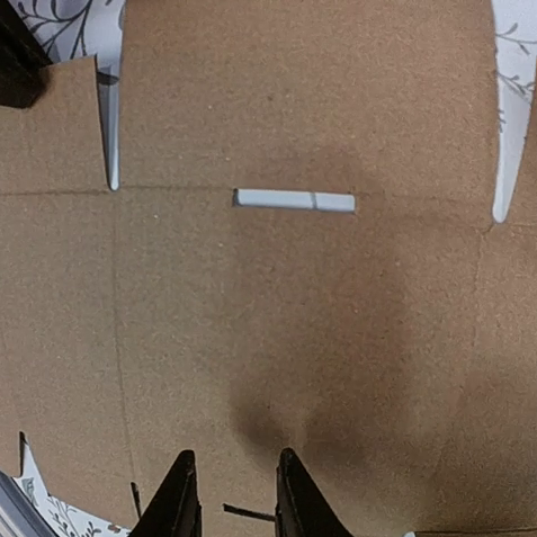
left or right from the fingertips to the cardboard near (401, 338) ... Right
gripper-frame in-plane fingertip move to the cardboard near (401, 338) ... Right: 4.3 centimetres and up: 3.2 centimetres
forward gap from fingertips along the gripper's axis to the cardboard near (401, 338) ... 1.3 centimetres
